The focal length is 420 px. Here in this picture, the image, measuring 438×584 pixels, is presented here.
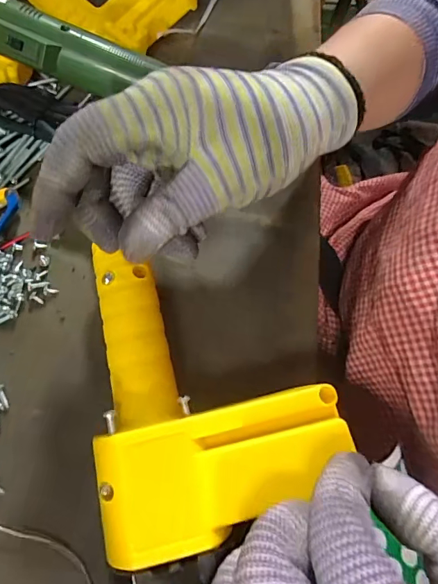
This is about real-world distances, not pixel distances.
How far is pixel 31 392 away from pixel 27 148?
0.172 metres

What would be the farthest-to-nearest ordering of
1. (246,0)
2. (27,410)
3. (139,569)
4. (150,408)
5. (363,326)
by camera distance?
(246,0) > (363,326) > (27,410) > (150,408) > (139,569)

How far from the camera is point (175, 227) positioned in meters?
0.194

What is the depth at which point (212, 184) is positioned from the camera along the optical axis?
0.186 metres

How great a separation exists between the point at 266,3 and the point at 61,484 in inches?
16.53

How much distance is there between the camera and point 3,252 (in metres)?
0.261

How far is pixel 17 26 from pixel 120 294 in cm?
19.5

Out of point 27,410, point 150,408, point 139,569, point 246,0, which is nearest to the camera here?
point 139,569

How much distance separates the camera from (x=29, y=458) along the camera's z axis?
23.5 centimetres

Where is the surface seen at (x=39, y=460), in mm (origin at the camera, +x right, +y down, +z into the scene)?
(-100, 86, 236)

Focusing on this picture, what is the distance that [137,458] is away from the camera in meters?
0.198

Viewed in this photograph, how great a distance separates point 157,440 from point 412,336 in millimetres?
144

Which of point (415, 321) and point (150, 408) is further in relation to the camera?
point (415, 321)

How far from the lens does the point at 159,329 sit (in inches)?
8.85

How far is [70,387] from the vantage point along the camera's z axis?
0.816ft

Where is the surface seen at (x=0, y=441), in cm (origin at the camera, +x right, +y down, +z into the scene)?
(-12.2, 7.7, 23.4)

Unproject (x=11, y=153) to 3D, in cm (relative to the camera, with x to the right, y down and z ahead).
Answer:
(-15.6, -10.5, 28.0)

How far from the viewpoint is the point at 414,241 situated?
0.236 meters

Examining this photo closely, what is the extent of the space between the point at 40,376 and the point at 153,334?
0.080 m

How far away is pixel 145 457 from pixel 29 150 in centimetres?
22.4

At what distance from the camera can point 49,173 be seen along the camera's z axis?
160 mm

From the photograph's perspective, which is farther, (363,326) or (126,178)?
(363,326)

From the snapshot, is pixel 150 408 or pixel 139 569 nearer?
pixel 139 569
